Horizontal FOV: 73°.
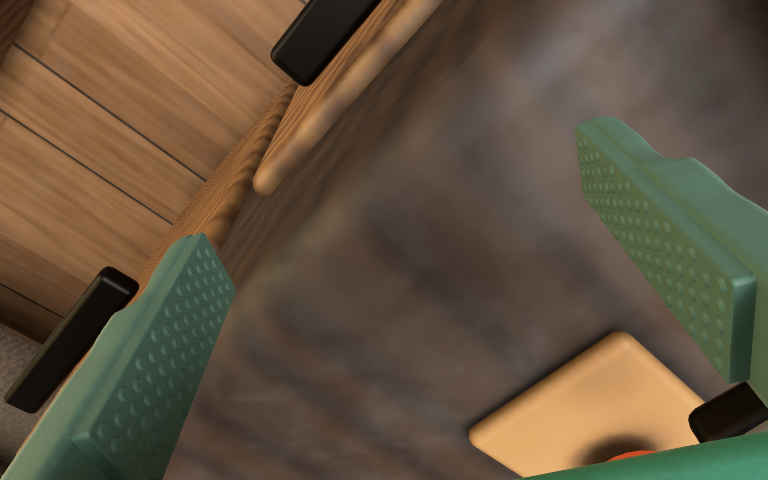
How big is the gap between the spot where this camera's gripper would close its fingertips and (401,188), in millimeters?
65

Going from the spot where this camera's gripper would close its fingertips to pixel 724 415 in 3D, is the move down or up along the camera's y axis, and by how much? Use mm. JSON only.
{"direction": "down", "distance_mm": 38}

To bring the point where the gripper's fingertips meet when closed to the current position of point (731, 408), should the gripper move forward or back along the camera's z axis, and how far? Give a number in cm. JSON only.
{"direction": "back", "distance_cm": 5.5}

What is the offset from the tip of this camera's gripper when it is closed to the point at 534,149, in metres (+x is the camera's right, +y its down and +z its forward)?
(0.056, -0.027, 0.052)

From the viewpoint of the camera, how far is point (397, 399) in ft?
0.88

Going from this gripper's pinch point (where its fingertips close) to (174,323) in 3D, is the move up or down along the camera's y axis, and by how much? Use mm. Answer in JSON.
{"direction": "down", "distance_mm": 27}

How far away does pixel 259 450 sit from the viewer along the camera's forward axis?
287mm

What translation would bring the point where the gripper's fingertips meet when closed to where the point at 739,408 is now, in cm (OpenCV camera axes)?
(6.0, 3.6, -5.6)

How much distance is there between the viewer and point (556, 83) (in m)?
0.18

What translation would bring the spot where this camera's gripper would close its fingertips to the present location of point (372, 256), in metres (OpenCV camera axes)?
(-0.007, 0.014, 0.076)

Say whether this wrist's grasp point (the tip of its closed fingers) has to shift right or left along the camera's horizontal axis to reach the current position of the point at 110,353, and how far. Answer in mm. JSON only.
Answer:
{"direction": "left", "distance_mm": 58}

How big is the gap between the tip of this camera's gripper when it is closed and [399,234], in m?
0.07

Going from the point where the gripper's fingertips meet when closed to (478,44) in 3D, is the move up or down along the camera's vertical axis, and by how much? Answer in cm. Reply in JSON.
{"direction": "up", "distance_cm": 6.6}

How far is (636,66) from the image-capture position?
182mm

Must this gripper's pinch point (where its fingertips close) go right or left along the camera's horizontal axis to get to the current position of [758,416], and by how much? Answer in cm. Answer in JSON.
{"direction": "right", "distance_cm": 6.1}

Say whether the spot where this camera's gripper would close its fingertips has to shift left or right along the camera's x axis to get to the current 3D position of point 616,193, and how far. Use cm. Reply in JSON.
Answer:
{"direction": "right", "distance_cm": 5.0}

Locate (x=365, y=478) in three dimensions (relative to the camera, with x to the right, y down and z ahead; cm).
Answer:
(-1.1, 13.9, 30.2)
